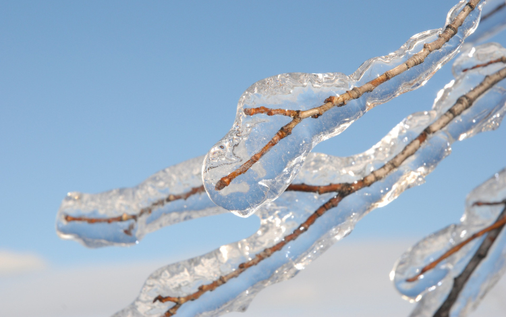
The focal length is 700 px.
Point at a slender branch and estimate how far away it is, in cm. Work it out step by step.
Location: (141, 212)
Opposite edges: (65, 220), (204, 190)
Apparent size = √((204 − 65)² + (220 − 190)²) = 142 px
Physical size ≈ 6.5 cm
Depth = focal length × physical size ÷ apparent size = 700 × 6.5 ÷ 142 = 32.0 cm
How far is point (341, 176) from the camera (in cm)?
30.6
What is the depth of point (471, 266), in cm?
29.1
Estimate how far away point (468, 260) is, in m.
0.29
